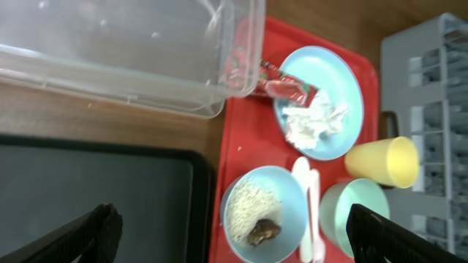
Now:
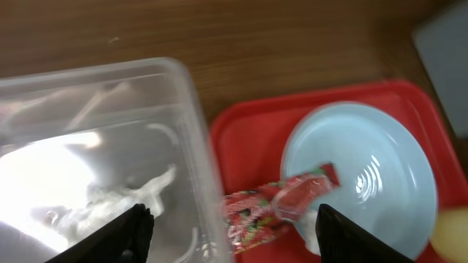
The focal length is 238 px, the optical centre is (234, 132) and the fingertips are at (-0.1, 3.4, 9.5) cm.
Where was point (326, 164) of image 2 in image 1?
[313, 88]
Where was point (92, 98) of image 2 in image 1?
out of view
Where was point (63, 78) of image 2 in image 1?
out of view
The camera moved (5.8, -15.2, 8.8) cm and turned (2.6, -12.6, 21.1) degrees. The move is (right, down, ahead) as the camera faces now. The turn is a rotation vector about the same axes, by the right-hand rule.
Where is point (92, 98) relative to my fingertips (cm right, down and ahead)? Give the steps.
Same point in image 1: out of view, so can't triangulate
Depth by eye ≈ 19.9 cm
Right of the camera = (x - centre x) · depth / focal length = (92 - 234) · 19.9 / 238 = -11.9 cm
Down from the camera = (y - centre y) · depth / focal length = (98 - 132) · 19.9 / 238 = -2.8 cm
Offset = (right, down, depth) - fingertips = (-11.9, -2.8, 19.9) - (-0.1, 3.4, 9.5) = (-11.8, -6.2, 10.4) cm
Between the fingers? no
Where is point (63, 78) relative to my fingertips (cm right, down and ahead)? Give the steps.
Same point in image 1: out of view, so can't triangulate
Depth by eye ≈ 16.4 cm
Right of the camera ≈ -12.0 cm
Down from the camera ≈ -3.8 cm
Offset = (right, down, depth) - fingertips = (-12.0, -3.8, 16.4) - (-0.1, 3.4, 9.5) = (-11.9, -7.2, 6.9) cm
Between the fingers? no
